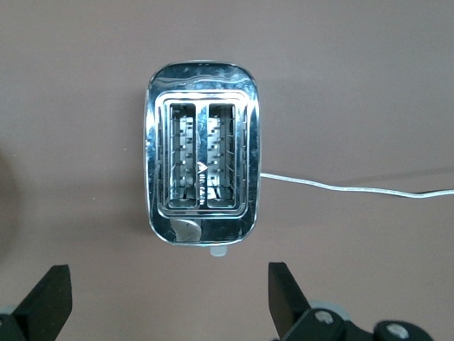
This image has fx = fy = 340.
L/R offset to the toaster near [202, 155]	2.7cm right
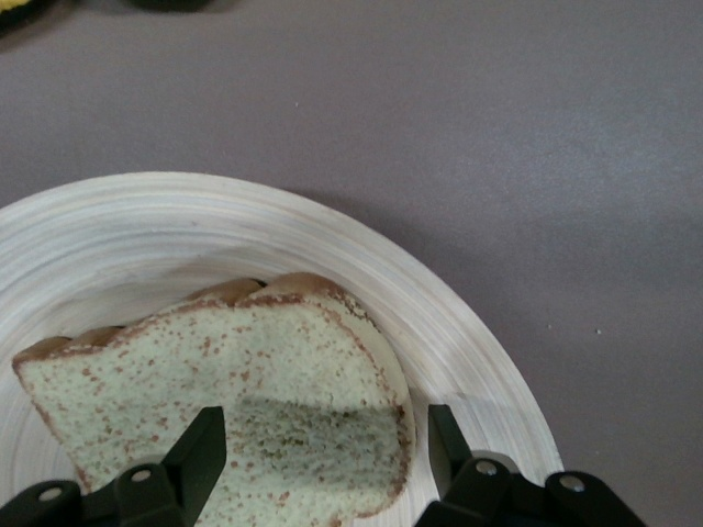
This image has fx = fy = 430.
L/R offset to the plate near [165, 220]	5.6cm left
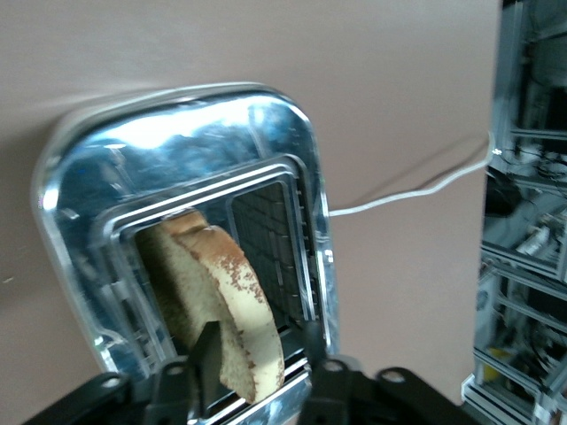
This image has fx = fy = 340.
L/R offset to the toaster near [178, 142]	4.0cm left
